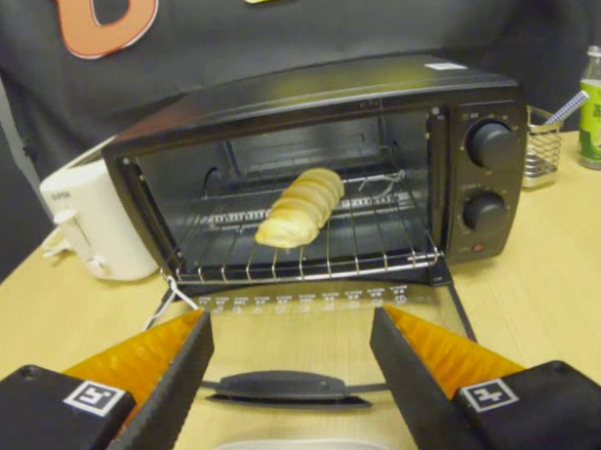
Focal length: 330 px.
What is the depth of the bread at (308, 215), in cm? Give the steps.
Physical size ≈ 4.6 cm
Endpoints: (279, 197), (325, 225)
Size in pixels = √((325 - 279)² + (225 - 197)²) = 54 px
Depth = focal length · physical size / size in pixels = 330 · 4.6 / 54 = 28.1 cm
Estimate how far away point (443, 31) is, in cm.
53.2
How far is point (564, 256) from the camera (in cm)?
23.6
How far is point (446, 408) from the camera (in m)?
0.063
